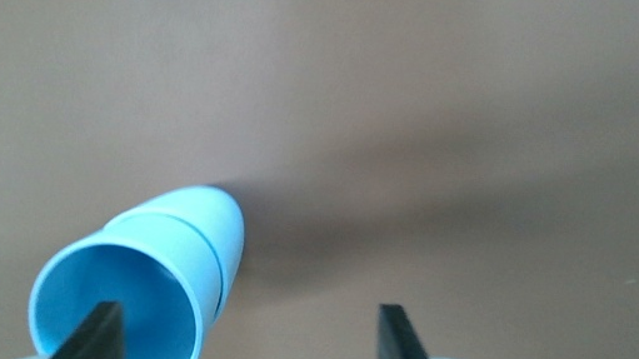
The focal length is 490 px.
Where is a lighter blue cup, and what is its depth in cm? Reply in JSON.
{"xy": [165, 258], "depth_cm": 20.0}
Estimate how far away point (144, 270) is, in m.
0.268
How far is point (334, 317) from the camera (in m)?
0.359
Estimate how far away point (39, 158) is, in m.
0.369
